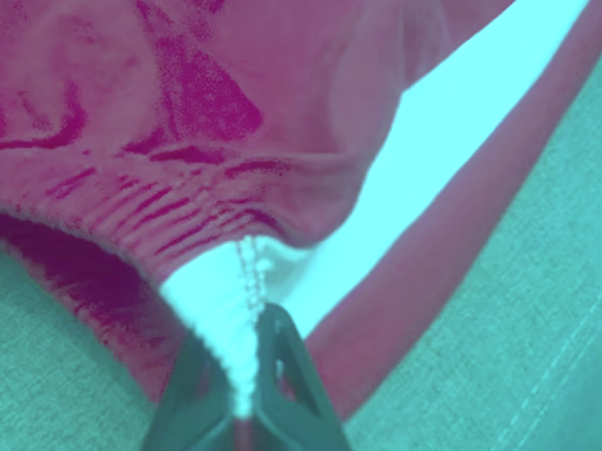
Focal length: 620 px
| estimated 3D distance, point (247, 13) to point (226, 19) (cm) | 0.6 |
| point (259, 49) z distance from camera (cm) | 18.2 |
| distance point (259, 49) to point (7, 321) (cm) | 10.2 |
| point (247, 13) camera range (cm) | 19.0 |
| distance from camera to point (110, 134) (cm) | 14.1 |
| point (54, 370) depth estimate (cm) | 13.7 |
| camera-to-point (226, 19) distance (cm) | 18.8 |
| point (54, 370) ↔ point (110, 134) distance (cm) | 5.6 |
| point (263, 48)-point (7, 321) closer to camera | point (7, 321) |
